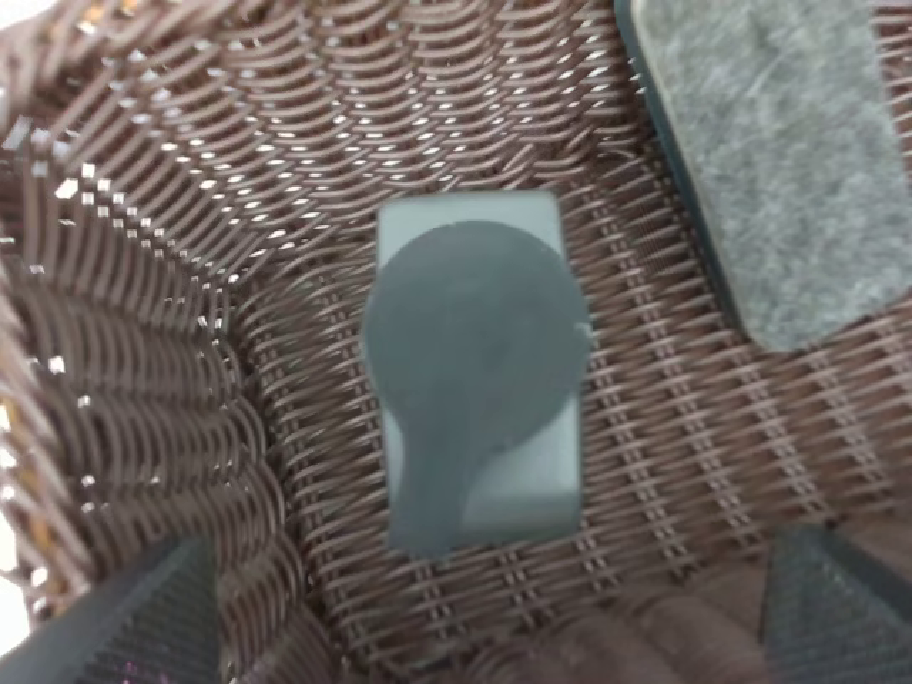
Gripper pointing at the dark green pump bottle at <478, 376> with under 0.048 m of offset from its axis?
Yes.
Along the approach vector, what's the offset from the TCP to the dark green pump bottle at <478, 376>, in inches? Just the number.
0.4
